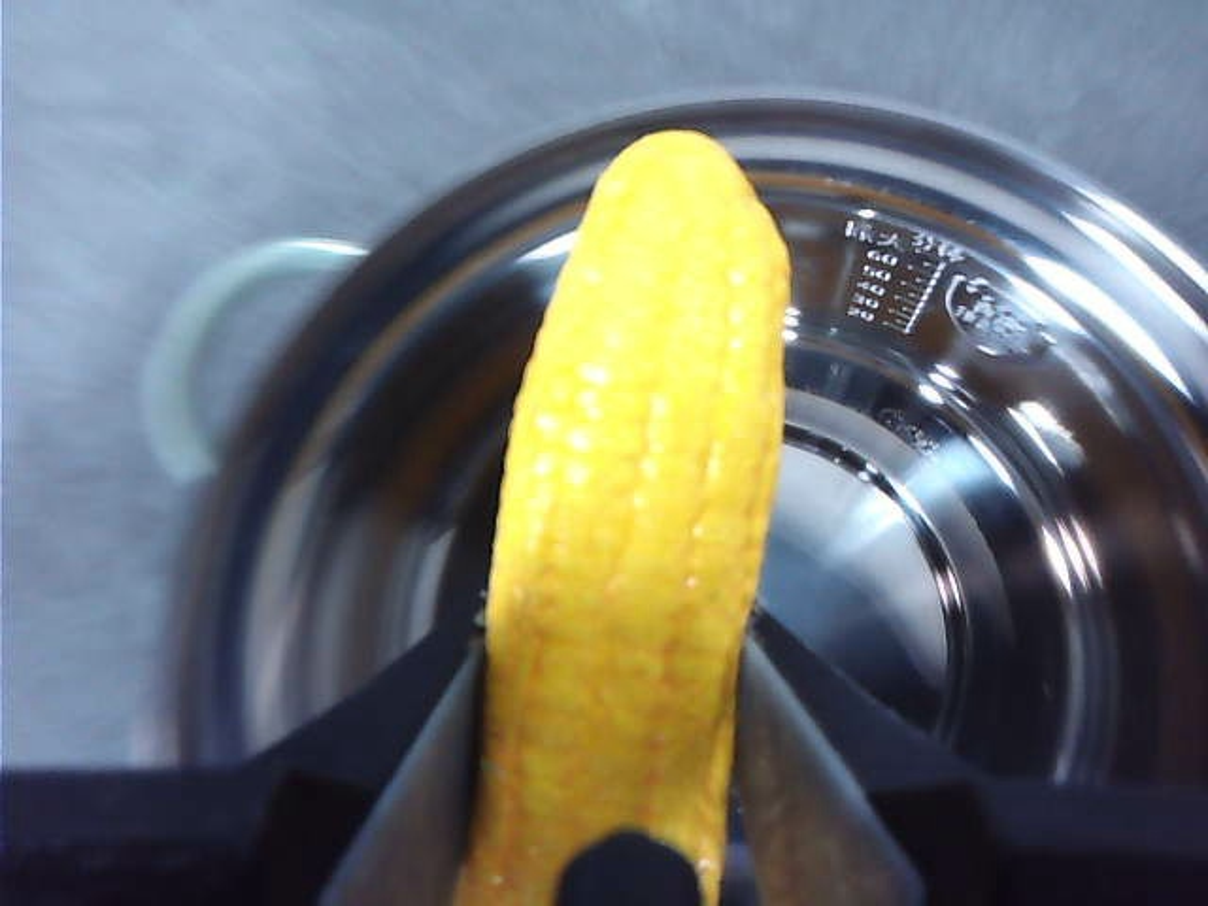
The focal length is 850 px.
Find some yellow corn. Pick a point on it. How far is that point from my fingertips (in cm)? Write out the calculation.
Where the fingertips would meet: pixel (618, 613), depth ≈ 13.4 cm
Yellow corn: pixel (644, 448), depth ≈ 10.1 cm
Ahead = object depth - fingertip depth = 10.1 - 13.4 = -3.3 cm
Right of the fingertips ≈ 0.3 cm
Down from the fingertips ≈ -2.6 cm
Straight-line distance = sqrt(ahead^2 + right^2 + down^2) = sqrt((-3.3)^2 + 0.3^2 + (-2.6)^2) = 4.2 cm
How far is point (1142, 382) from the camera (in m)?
0.185
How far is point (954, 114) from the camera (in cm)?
34.2
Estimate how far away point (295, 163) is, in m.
0.378
